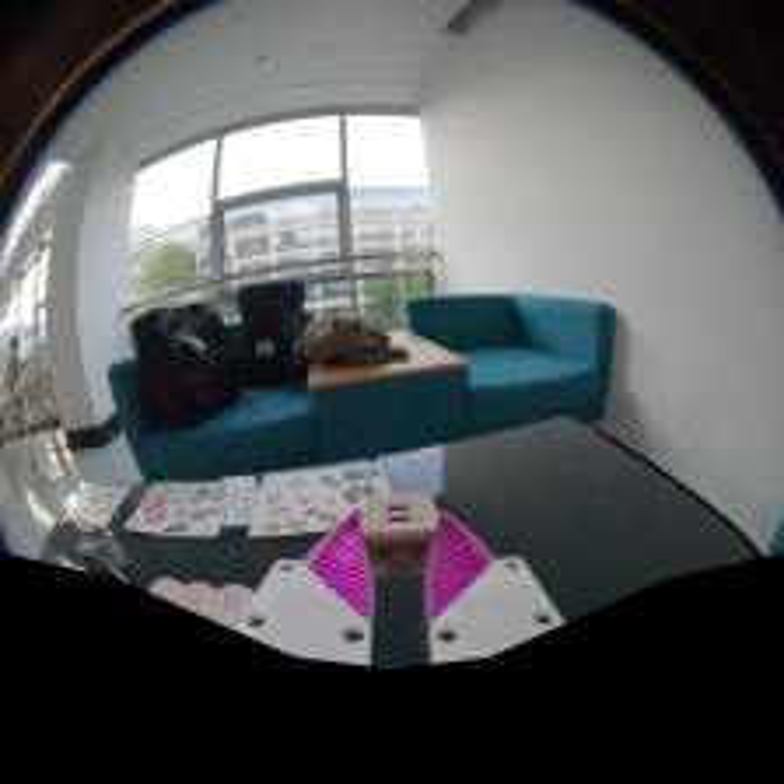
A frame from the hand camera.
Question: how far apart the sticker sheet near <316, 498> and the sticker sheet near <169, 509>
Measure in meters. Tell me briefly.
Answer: About 0.280 m, straight-line.

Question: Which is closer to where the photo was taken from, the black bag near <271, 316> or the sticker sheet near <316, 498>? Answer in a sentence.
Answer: The sticker sheet is nearer the lens.

